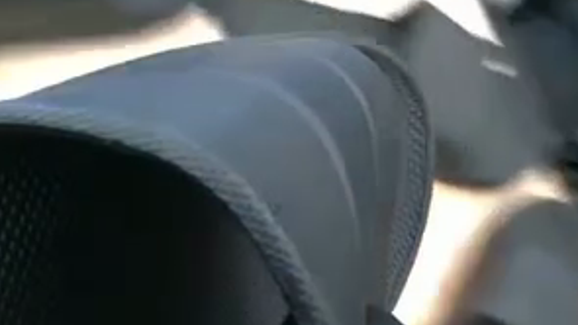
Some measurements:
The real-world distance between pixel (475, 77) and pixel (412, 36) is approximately 2.3 inches.
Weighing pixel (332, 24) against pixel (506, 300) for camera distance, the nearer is pixel (506, 300).
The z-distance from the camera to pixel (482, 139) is 18.1 inches.
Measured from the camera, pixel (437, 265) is 17.9 inches away.
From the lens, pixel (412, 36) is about 17.6 inches away.
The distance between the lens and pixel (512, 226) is 18.5 inches.
